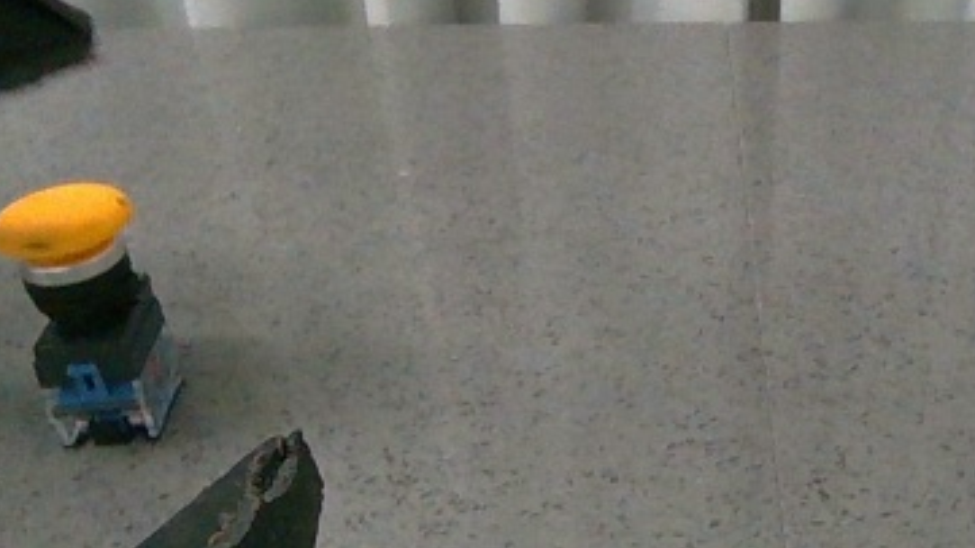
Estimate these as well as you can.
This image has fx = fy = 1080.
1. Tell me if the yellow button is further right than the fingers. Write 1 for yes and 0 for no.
0
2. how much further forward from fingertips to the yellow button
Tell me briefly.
192 millimetres or so.
